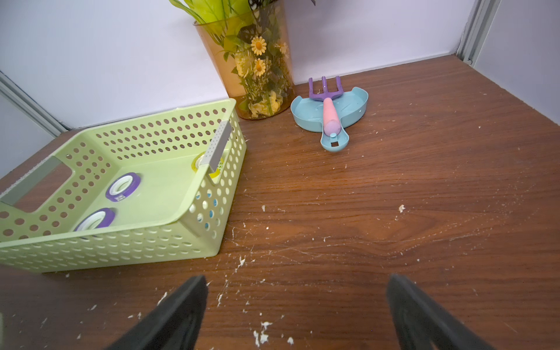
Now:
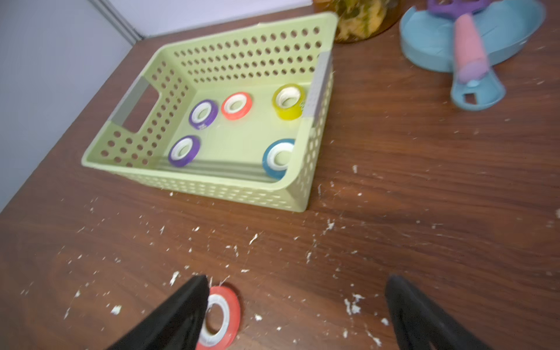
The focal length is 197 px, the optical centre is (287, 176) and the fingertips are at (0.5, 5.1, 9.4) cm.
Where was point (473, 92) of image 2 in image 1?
[336, 140]
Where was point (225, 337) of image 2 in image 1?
out of view
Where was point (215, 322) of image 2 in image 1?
out of view
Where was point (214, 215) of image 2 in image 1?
[119, 285]
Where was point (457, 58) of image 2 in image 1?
[323, 121]
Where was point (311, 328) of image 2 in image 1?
out of view
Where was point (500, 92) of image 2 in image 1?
[347, 137]
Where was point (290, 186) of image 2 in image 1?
[183, 218]
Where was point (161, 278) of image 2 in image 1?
out of view
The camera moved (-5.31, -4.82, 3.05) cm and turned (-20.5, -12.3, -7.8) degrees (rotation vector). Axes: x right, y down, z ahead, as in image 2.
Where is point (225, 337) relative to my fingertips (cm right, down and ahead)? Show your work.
Match in image 1: out of view, so can't triangulate
Estimated depth ≈ 18.9 cm
Right of the camera ≈ -6.0 cm
Down from the camera ≈ 14.5 cm
Offset = (right, down, depth) − fingertips = (-6.0, 14.5, 18.9) − (0.5, 5.1, 9.4) = (-6.5, 9.4, 9.5) cm
Between the fingers? no
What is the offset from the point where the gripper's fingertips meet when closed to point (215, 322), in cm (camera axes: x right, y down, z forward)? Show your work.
Match in image 1: out of view, so can't triangulate
Estimated depth ≈ 20.4 cm
Right of the camera ≈ -7.6 cm
Down from the camera ≈ 14.2 cm
Offset = (right, down, depth) − fingertips = (-7.6, 14.2, 20.4) − (0.5, 5.1, 9.4) = (-8.1, 9.1, 11.0) cm
Between the fingers? no
